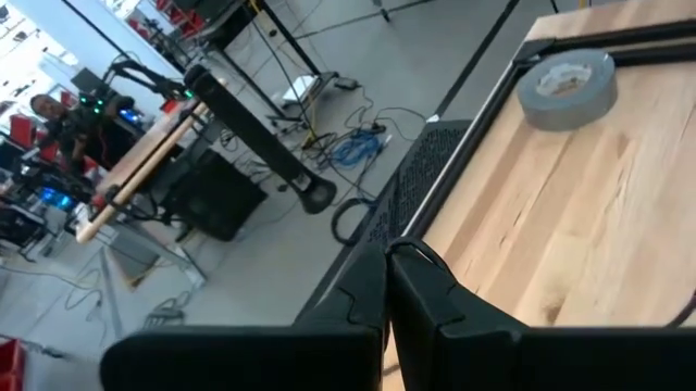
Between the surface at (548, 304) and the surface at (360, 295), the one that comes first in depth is the surface at (360, 295).
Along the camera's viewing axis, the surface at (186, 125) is 6.7 ft out.
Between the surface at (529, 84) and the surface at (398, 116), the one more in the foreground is the surface at (529, 84).
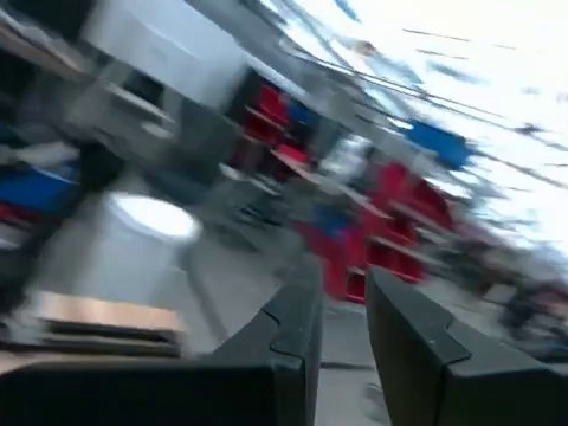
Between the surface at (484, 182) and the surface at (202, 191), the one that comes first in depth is the surface at (202, 191).
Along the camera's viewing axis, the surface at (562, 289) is 13.0 ft out.
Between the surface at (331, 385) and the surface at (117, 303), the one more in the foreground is the surface at (117, 303).
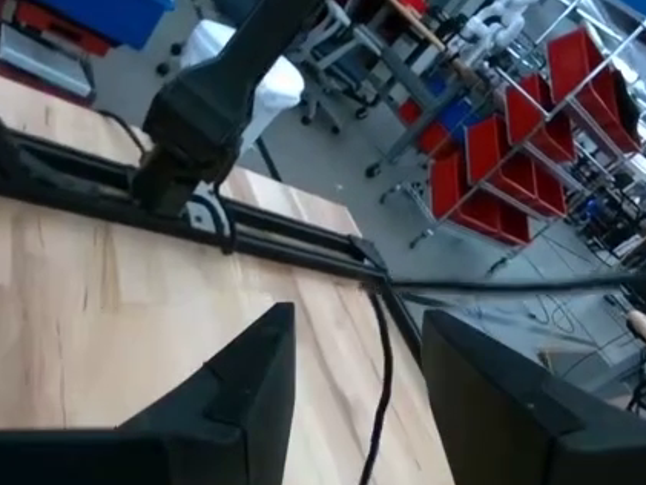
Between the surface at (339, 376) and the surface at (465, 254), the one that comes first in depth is the surface at (339, 376).
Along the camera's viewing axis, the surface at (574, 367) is 11.2 ft out.
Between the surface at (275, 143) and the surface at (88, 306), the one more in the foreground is the surface at (88, 306).
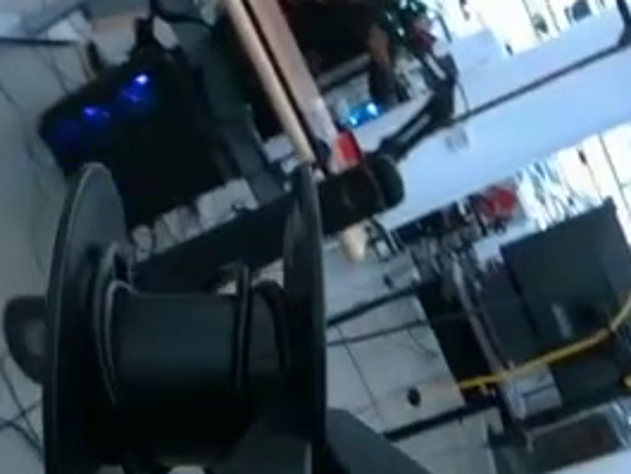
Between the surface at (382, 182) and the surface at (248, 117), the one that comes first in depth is the surface at (382, 182).
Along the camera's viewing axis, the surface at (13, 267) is 6.5 ft out.
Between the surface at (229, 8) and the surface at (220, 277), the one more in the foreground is the surface at (220, 277).
